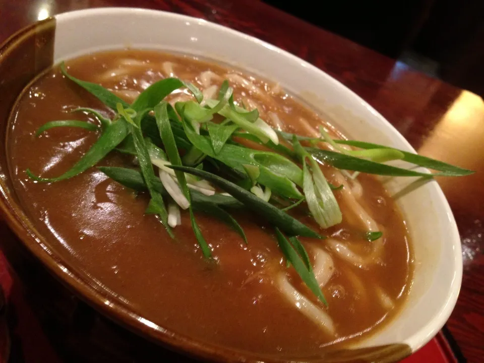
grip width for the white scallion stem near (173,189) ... 5mm.
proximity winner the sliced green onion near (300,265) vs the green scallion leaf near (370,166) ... The sliced green onion.
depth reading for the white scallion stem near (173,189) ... 231mm.
